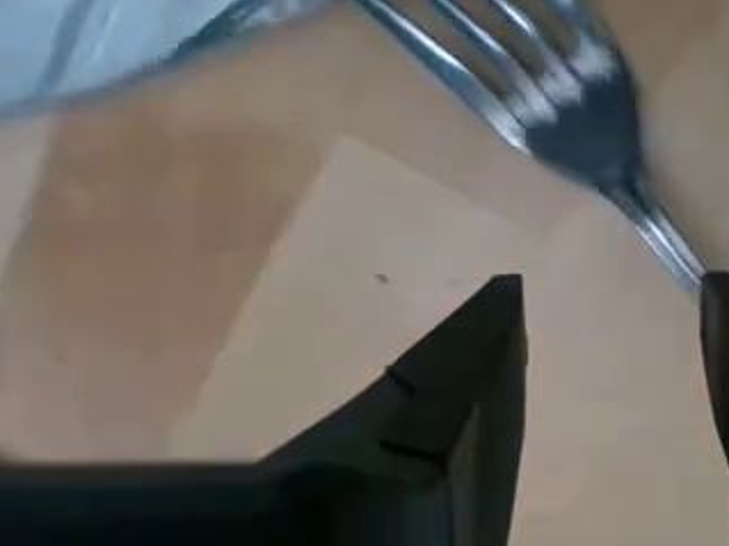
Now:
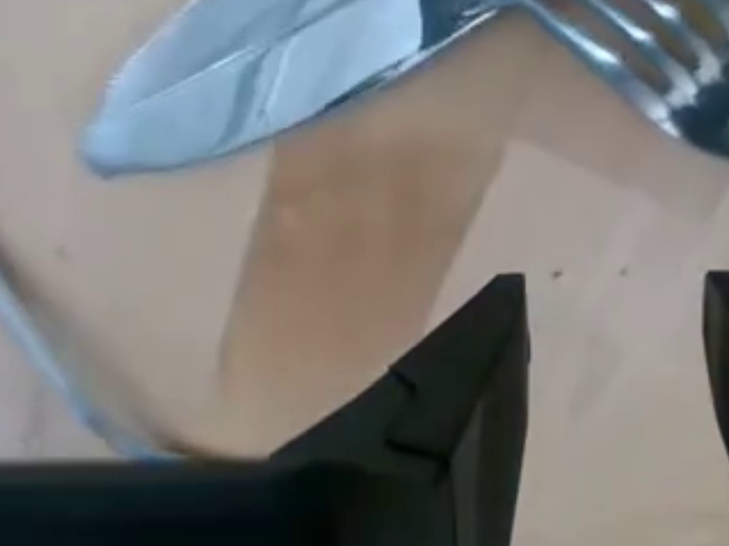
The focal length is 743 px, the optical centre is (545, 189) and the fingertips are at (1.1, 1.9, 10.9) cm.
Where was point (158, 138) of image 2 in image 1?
out of view
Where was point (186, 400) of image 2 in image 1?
out of view
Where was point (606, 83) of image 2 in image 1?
[446, 84]
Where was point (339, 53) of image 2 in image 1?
[170, 11]
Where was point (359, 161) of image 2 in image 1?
[162, 140]
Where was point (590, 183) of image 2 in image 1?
[423, 188]
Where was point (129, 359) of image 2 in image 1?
out of view
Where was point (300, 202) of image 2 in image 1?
[87, 179]
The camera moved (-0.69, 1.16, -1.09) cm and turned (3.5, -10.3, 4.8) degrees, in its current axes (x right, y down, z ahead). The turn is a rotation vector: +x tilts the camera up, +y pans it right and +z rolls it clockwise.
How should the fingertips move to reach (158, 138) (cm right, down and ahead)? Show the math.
Same point in image 1: out of view, so can't triangulate
Depth ~ 17.4 cm
Right of the camera = (x - centre x) * depth / focal length = (158 - 545) * 17.4 / 743 = -9.1 cm
Down from the camera = (y - centre y) * depth / focal length = (138 - 189) * 17.4 / 743 = -1.2 cm
Offset = (right, down, depth) - fingertips = (-9.1, -1.2, 17.4) - (1.1, 1.9, 10.9) = (-10.2, -3.1, 6.5) cm
Between the fingers? no
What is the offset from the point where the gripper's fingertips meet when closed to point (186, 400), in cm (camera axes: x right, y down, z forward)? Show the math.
Same point in image 1: out of view, so can't triangulate
Depth ~ 20.9 cm
Right of the camera = (x - centre x) * depth / focal length = (186 - 545) * 20.9 / 743 = -10.1 cm
Down from the camera = (y - centre y) * depth / focal length = (400 - 189) * 20.9 / 743 = 5.9 cm
Offset = (right, down, depth) - fingertips = (-10.1, 5.9, 20.9) - (1.1, 1.9, 10.9) = (-11.2, 4.0, 10.0) cm
Between the fingers? no
